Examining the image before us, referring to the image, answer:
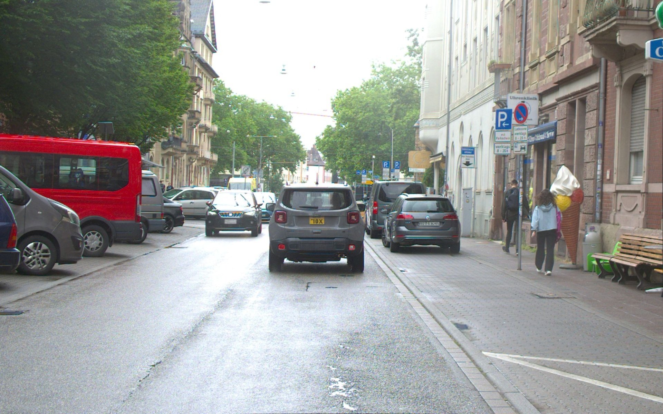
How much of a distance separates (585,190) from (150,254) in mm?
9735

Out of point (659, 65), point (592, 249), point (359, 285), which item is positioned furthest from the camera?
point (592, 249)

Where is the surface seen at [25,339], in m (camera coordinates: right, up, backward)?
(-3.02, -1.35, -11.74)

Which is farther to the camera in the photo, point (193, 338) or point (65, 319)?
point (65, 319)

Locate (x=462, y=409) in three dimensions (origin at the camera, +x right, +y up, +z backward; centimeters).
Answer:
(93, -143, -824)

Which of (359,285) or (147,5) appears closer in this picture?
(359,285)

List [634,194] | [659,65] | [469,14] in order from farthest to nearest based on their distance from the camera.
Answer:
[469,14], [634,194], [659,65]

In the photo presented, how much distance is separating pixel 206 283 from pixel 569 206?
26.5 feet

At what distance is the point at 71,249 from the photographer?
20007 mm

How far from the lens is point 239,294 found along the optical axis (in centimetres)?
1704

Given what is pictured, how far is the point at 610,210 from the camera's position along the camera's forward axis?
2365cm

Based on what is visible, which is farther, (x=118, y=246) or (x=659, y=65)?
(x=118, y=246)

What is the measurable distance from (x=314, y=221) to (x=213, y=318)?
25.0 ft

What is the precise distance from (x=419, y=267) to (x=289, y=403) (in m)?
15.3

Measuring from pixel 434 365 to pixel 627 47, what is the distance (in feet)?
44.8

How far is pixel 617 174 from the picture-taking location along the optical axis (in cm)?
2333

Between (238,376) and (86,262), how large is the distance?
37.2 feet

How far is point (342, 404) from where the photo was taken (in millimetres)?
8492

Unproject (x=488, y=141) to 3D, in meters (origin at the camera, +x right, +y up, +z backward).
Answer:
(5.80, 2.23, -43.19)

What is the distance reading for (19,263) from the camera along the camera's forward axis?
1701cm

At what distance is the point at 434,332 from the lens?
41.7ft

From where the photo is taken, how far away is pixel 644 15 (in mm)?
21733

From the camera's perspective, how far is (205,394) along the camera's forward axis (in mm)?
8705
